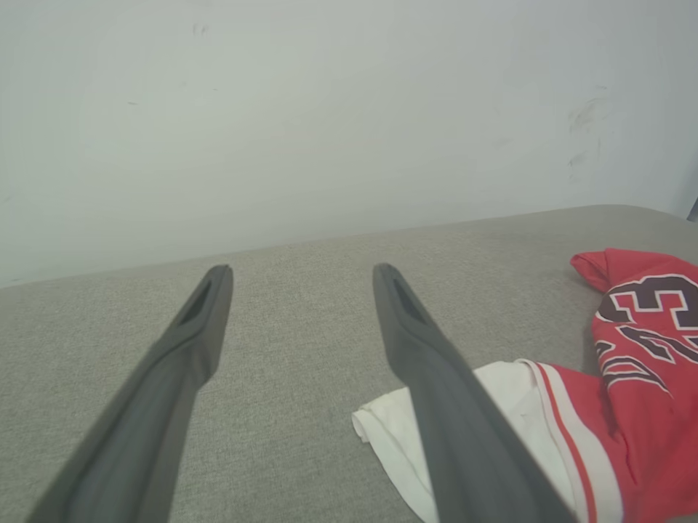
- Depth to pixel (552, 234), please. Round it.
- ~0.48 meters
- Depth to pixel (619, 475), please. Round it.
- ~0.18 meters
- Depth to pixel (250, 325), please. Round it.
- ~0.30 meters
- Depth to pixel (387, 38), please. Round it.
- ~0.54 meters
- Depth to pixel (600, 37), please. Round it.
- ~0.67 meters
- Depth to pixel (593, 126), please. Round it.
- ~0.76 meters
